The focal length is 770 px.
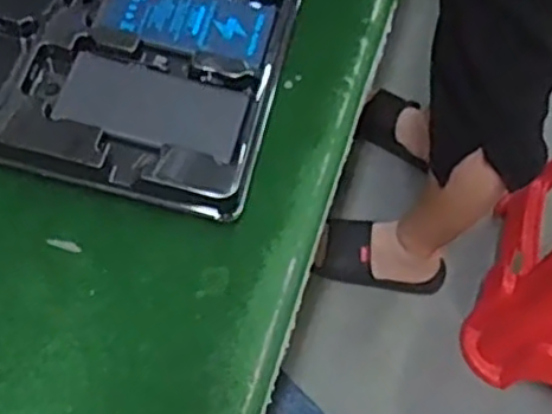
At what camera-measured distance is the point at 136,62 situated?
390mm

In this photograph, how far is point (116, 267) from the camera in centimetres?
34.4

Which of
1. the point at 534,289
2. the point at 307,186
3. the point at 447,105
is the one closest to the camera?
the point at 307,186

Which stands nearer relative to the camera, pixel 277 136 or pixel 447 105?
pixel 277 136

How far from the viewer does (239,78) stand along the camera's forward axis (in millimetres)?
390

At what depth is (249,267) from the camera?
1.162 feet

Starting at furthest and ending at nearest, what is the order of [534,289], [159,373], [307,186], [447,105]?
[534,289]
[447,105]
[307,186]
[159,373]

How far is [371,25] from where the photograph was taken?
44.7cm

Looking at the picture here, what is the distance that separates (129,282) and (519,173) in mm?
720

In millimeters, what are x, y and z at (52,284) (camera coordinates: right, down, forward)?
(-100, 35, 336)

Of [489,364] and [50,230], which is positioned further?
[489,364]

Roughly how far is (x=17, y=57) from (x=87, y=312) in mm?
134

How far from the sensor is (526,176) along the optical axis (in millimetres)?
991

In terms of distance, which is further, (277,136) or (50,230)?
(277,136)

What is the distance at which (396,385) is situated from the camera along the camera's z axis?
3.720ft

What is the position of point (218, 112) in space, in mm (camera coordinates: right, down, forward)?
(-28, -44, 376)

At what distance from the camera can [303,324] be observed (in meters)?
1.120

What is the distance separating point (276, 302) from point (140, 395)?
76 mm

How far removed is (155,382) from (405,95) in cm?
108.6

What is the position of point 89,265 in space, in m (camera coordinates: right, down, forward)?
(-0.085, 0.027, 0.343)

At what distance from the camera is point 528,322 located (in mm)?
1075

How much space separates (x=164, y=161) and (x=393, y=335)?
85.8 cm

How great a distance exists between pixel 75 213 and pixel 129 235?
0.028 m
